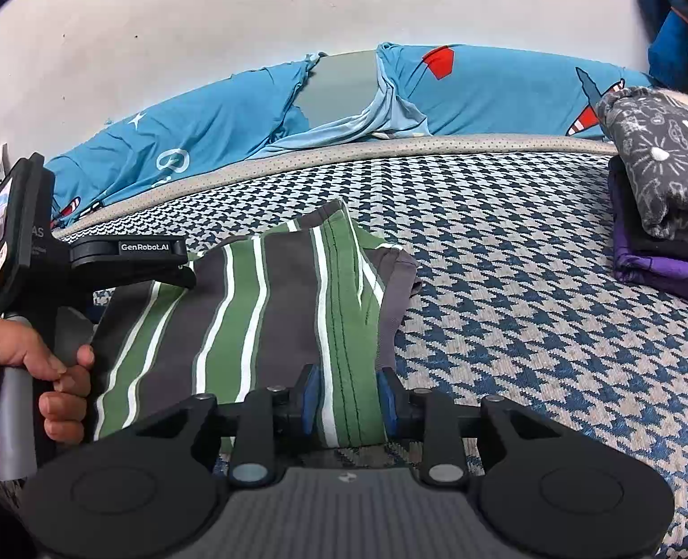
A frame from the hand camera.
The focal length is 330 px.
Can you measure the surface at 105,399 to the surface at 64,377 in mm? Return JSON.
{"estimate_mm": 37}
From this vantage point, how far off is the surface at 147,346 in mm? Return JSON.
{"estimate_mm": 206}
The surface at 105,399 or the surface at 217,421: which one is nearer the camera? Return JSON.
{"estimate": "surface at 217,421"}
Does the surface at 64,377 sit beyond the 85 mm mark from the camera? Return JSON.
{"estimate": true}
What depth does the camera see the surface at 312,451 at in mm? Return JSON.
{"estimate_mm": 151}
